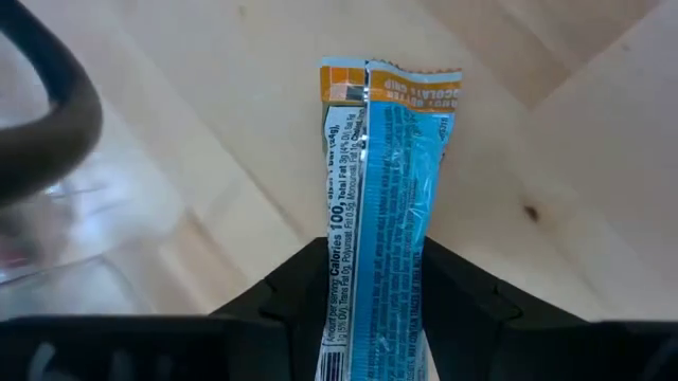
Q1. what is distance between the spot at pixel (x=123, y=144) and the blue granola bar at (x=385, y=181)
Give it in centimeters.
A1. The distance from the spot at pixel (x=123, y=144) to the blue granola bar at (x=385, y=181) is 15.8 centimeters.

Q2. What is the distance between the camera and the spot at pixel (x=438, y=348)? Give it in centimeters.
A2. In camera coordinates, the spot at pixel (x=438, y=348) has a depth of 8.5 centimeters.

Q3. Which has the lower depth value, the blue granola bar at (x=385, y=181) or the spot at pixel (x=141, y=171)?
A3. In the depth comparison of the blue granola bar at (x=385, y=181) and the spot at pixel (x=141, y=171), the closer one is the blue granola bar at (x=385, y=181).

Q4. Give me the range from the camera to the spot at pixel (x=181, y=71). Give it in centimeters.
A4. From the viewpoint of this photo, the spot at pixel (x=181, y=71) is 15.1 centimeters away.

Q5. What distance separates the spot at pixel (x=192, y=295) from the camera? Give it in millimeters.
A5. The distance from the camera to the spot at pixel (x=192, y=295) is 188 millimeters.

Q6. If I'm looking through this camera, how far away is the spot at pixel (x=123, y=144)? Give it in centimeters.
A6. The depth of the spot at pixel (x=123, y=144) is 18.2 centimeters.

